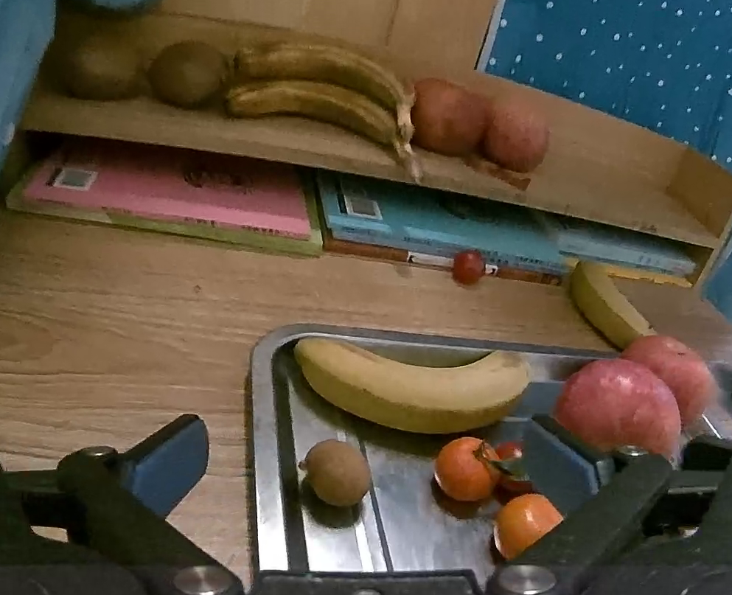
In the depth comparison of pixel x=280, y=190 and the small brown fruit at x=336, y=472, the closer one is the small brown fruit at x=336, y=472.
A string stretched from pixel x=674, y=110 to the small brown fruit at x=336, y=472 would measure 59.8 cm.
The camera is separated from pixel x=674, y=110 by 56.4 cm.
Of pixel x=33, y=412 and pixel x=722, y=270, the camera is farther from pixel x=722, y=270.
